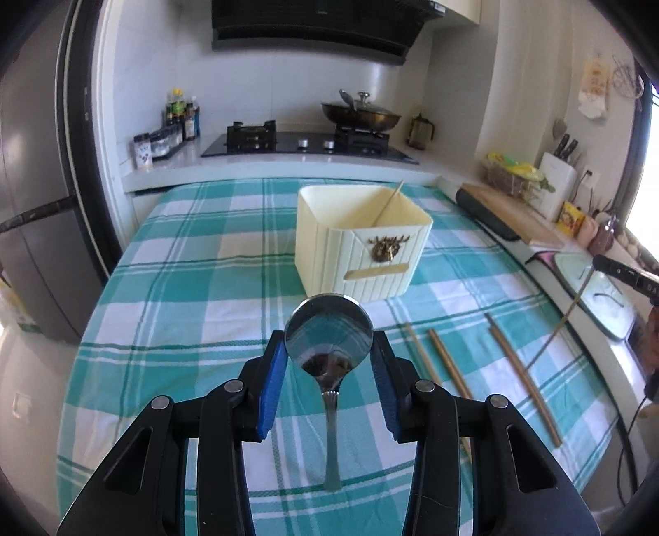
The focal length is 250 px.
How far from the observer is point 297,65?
86.7 cm

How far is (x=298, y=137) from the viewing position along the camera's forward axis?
91.5 centimetres

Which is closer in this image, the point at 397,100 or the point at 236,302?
the point at 236,302

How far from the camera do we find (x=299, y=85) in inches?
36.85

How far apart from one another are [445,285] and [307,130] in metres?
1.024

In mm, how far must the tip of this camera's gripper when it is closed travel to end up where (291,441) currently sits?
147

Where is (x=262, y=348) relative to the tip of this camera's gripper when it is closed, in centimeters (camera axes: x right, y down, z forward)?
(-7.5, 5.2, 15.0)

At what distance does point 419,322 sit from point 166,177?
0.717 meters

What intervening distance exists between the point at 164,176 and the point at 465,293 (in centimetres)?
78.4

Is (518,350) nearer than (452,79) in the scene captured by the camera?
Yes

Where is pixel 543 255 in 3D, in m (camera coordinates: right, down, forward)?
(0.487, -0.040, 0.420)

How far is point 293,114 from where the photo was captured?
102.5cm

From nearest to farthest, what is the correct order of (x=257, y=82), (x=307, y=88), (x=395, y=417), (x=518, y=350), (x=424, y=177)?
(x=395, y=417), (x=518, y=350), (x=424, y=177), (x=257, y=82), (x=307, y=88)

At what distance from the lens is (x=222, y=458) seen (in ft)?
0.151

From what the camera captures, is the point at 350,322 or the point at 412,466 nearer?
the point at 350,322

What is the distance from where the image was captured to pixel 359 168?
702mm

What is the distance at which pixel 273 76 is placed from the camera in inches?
34.69

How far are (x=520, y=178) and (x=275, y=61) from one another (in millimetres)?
1129

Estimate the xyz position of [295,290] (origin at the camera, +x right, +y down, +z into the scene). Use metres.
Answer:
(-0.045, 0.024, 0.359)

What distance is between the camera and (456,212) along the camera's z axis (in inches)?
25.90

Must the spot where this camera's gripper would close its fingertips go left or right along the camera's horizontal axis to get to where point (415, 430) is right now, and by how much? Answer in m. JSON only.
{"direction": "right", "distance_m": 0.026}

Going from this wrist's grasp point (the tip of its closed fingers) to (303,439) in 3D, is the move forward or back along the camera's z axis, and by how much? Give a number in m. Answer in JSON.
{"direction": "forward", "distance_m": 0.074}

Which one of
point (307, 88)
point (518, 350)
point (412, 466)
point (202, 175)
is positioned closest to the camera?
point (412, 466)

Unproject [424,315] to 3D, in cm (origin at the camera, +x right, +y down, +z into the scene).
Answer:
(14.1, 6.1, 34.7)

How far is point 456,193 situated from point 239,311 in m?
0.699

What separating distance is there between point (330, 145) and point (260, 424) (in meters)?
0.846

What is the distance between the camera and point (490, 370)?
0.908ft
